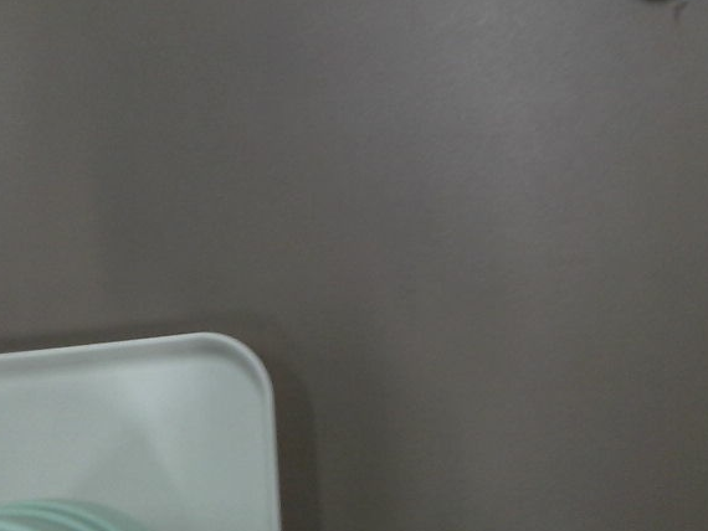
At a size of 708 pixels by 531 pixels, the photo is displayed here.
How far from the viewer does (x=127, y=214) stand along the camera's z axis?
1.003 ft

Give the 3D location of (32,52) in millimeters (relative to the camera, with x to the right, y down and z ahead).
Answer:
(-179, -119, 323)

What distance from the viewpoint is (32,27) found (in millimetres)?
325

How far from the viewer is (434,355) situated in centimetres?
28.2

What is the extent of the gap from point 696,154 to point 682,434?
13.9 centimetres

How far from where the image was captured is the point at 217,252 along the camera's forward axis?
0.30 metres

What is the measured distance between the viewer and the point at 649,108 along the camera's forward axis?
291 mm

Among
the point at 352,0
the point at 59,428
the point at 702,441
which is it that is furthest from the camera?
the point at 352,0

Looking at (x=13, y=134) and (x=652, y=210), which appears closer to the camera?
(x=652, y=210)

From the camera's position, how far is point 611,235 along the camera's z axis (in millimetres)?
284

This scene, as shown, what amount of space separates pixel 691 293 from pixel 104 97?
321 millimetres

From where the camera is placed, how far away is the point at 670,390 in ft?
0.89

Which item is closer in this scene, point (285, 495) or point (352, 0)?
point (285, 495)

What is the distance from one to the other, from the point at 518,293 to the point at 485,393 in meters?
0.05

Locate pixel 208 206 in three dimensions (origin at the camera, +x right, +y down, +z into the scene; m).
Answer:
(-0.076, -0.031, 0.302)

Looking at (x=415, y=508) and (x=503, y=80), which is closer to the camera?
(x=415, y=508)

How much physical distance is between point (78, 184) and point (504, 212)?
8.87 inches

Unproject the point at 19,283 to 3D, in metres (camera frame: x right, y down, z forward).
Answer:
(-0.176, 0.009, 0.306)

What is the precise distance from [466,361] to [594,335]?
63mm

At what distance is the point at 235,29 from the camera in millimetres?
314

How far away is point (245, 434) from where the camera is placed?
0.28m

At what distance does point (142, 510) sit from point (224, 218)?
14.9 centimetres

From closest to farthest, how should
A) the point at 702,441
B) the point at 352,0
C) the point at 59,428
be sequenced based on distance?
the point at 702,441, the point at 59,428, the point at 352,0
